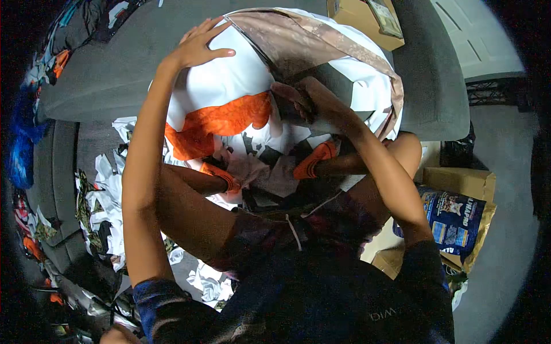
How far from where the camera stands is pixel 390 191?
249 millimetres

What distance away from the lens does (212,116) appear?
465 mm

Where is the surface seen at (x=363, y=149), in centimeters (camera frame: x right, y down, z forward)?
(14.7, -4.4, 26.8)

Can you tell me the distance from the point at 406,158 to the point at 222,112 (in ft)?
1.667

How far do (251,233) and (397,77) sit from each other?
1.653ft

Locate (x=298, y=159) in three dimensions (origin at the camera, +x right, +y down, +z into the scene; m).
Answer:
(0.096, -0.066, 0.734)

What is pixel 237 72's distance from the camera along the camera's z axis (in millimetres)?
296

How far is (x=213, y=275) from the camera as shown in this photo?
747 mm

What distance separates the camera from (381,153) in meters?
0.250

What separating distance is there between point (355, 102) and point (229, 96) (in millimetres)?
274

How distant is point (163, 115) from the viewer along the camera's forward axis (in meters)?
0.227

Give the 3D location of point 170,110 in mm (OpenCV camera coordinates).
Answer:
(-269, -167, 371)

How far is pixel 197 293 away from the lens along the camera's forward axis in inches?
30.93

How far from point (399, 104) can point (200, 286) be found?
3.615ft

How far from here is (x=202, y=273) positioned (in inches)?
28.68

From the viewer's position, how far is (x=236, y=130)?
59.7 centimetres
